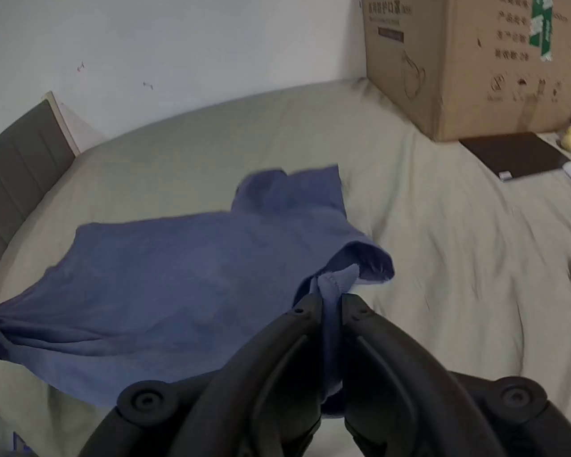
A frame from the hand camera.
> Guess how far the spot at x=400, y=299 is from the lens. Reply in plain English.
The camera is 26 cm from the spot at x=400, y=299.
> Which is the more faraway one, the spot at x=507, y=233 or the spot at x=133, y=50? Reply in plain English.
It's the spot at x=133, y=50.
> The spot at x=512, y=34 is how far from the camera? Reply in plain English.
Maybe 25 cm.
